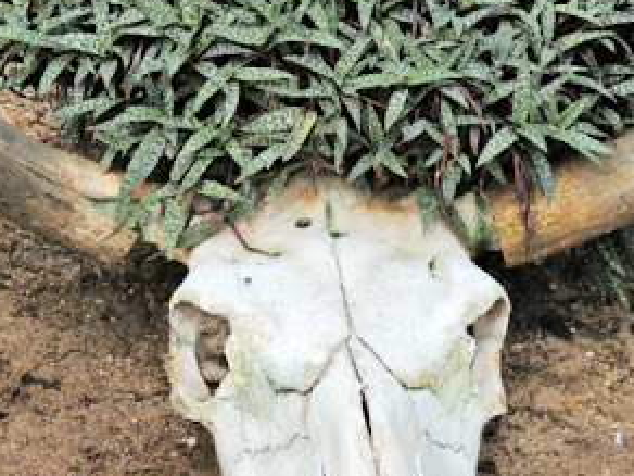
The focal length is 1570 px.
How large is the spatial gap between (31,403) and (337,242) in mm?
1159

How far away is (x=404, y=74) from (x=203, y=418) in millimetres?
997

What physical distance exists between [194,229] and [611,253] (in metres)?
1.41

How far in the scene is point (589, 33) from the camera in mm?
4163

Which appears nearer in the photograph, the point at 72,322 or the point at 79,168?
the point at 79,168

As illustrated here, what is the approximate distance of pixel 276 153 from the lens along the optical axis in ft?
13.1

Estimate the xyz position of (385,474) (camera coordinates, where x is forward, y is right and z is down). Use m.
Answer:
(3.45, 0.15, 0.52)

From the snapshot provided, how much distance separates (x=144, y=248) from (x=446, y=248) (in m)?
0.93

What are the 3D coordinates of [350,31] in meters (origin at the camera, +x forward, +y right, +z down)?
(4.06, 0.09, -0.53)

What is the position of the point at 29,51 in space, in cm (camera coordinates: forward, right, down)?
(430, -78, -51)

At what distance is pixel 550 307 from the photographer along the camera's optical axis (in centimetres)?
496

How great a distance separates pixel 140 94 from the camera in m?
4.14

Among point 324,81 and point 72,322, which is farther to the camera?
point 72,322

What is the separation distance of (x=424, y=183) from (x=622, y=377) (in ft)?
3.41

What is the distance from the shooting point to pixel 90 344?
481cm

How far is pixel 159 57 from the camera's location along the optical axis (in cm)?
408

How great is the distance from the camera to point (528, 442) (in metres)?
4.47

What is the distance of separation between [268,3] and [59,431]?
1370mm

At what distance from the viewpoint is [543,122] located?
411cm

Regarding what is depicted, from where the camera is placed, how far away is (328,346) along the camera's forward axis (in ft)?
12.1
